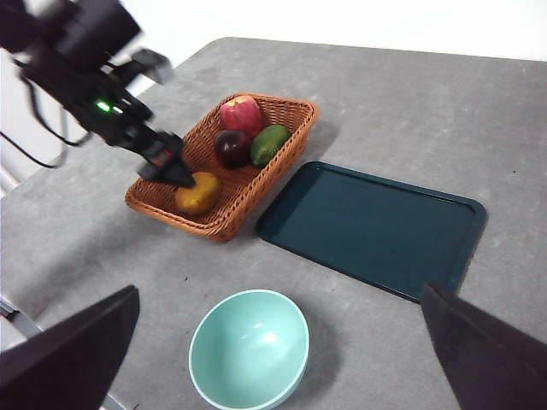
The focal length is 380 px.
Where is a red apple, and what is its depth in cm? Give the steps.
Pixel: (241, 114)
Endpoints: (224, 128), (260, 109)
Size in the image = √((260 - 224)² + (128 - 109)²) = 41 px
Real size ≈ 6.9 cm
Distance = focal length × real size / size in the image = 380 × 6.9 / 41 = 64.0 cm
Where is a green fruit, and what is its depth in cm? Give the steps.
Pixel: (271, 143)
Endpoints: (251, 161), (283, 126)
Size in the image = √((283 - 251)² + (161 - 126)²) = 47 px
Real size ≈ 7.5 cm
Distance = focal length × real size / size in the image = 380 × 7.5 / 47 = 60.6 cm
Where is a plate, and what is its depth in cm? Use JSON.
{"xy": [372, 225], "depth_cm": 50.4}
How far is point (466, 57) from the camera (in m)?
0.72
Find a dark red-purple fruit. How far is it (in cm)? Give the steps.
Pixel: (232, 148)
Endpoints: (232, 130), (232, 168)
Size in the image = 168 - 130 = 38 px
Real size ≈ 6.1 cm
Distance = focal length × real size / size in the image = 380 × 6.1 / 38 = 61.0 cm
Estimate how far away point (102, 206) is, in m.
0.66
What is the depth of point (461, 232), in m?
0.47
